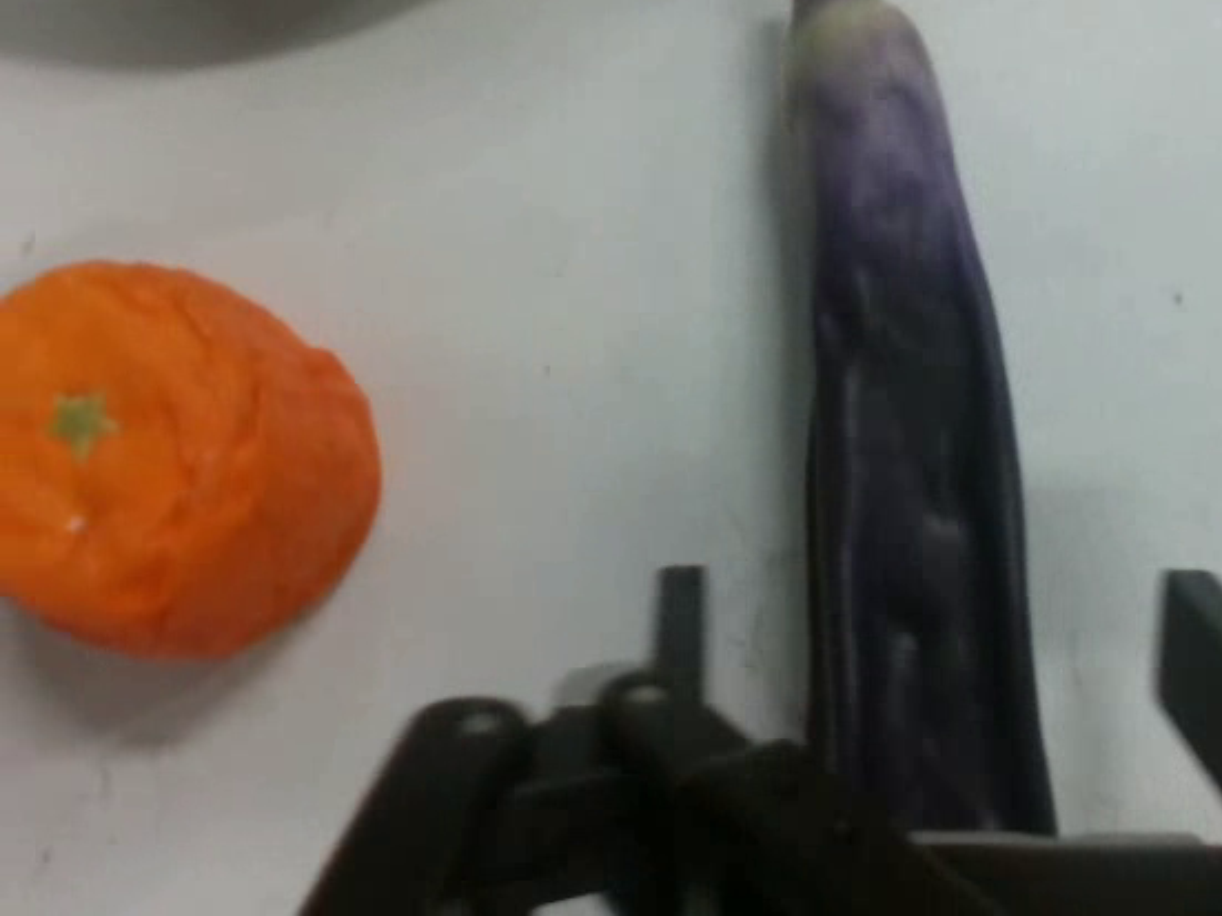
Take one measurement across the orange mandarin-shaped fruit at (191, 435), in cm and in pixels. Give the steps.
Actual size ≈ 5.9 cm
Edge pixels: (191, 273), (191, 657)
Apparent size = 657 - 273 = 384 px
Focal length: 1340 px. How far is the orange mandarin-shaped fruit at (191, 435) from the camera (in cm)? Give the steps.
Distance from the camera = focal length * actual size / apparent size = 1340 * 5.9 / 384 = 20.6 cm
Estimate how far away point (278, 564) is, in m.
0.206
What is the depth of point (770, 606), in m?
0.232
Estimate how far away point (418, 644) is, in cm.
23.4
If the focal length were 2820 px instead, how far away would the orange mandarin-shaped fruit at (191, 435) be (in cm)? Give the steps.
Distance from the camera = focal length * actual size / apparent size = 2820 * 5.9 / 384 = 43.3 cm
